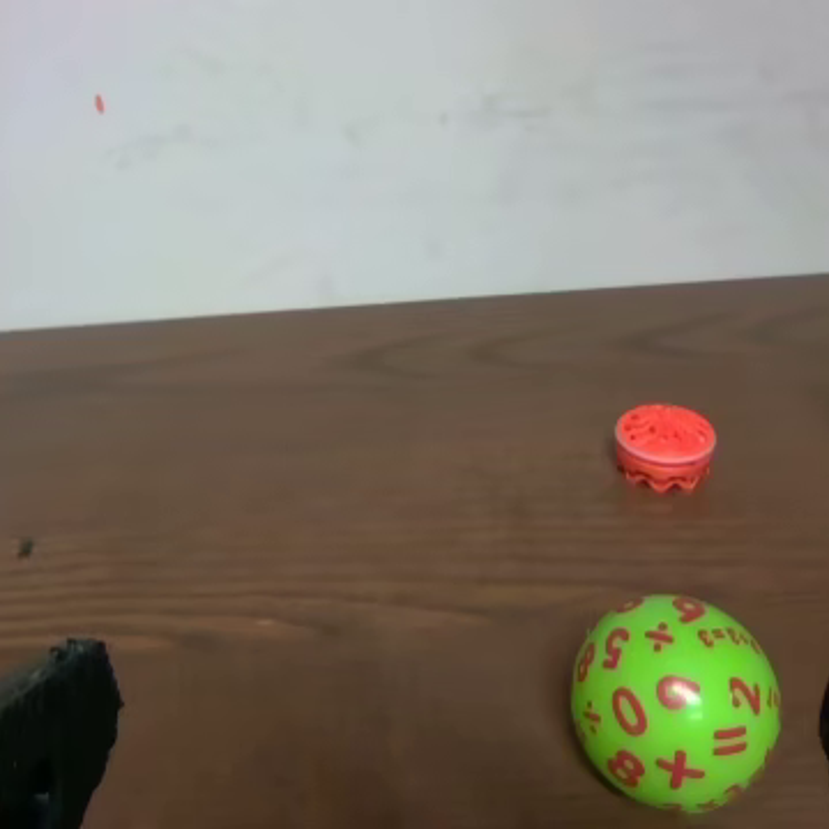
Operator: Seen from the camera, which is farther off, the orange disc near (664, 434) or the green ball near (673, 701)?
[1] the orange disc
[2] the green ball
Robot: [1]
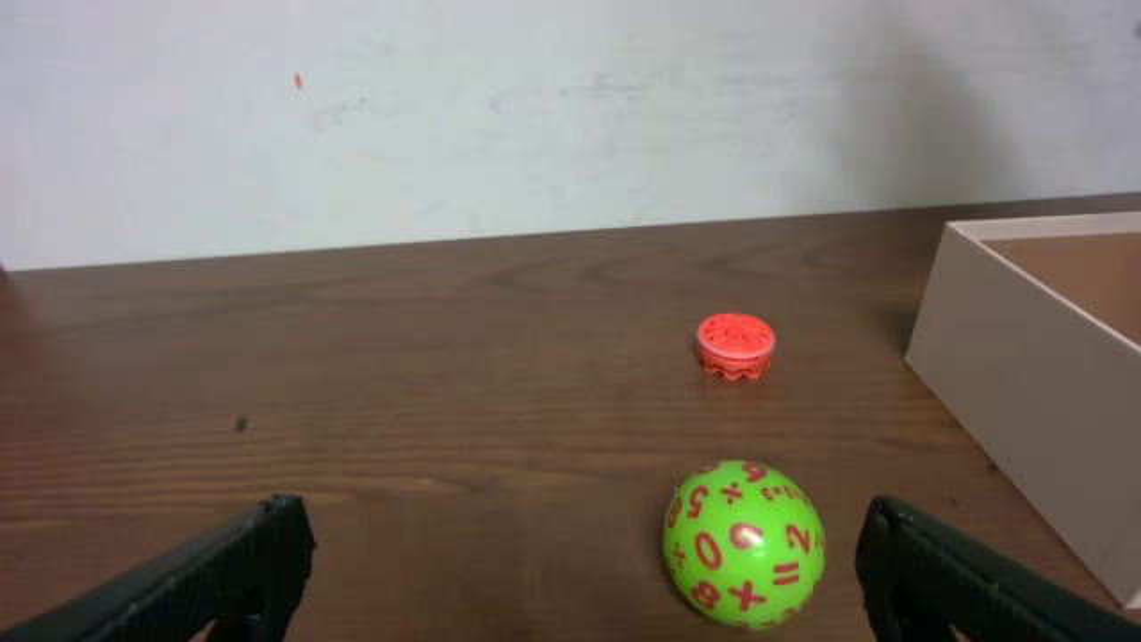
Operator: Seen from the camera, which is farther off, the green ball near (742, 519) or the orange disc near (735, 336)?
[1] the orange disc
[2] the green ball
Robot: [1]
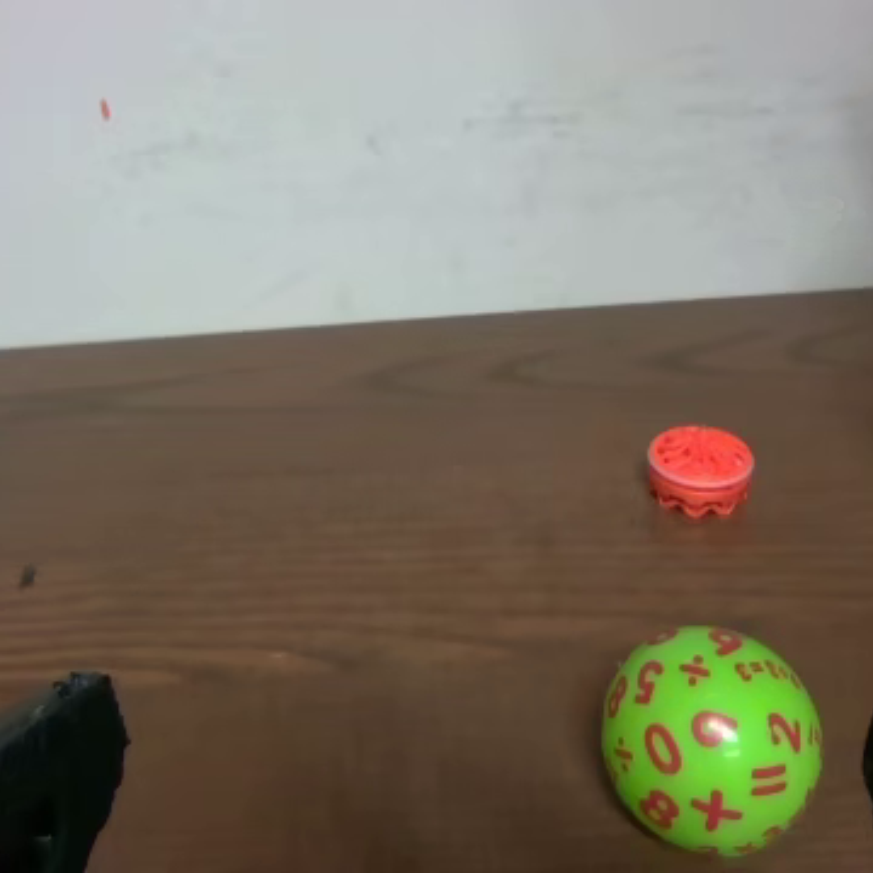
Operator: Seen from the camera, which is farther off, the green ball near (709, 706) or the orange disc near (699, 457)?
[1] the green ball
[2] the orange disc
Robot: [2]
